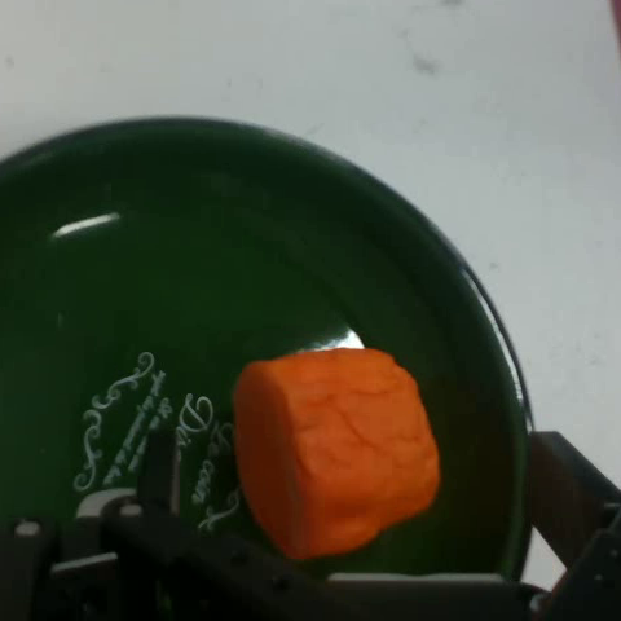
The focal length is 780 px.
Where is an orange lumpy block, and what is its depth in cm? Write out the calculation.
Position in the image: (338, 446)
Endpoints: (313, 350), (358, 549)
Apparent span = √((358 - 313)² + (549 - 350)²) = 204 px
True span ≈ 5.9 cm
Distance = focal length · true span / apparent span = 780 · 5.9 / 204 = 22.6 cm
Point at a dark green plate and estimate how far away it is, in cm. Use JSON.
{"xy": [54, 325], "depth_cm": 28.1}
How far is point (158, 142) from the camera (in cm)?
28.8
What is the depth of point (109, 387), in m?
0.276
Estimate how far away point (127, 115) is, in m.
0.325
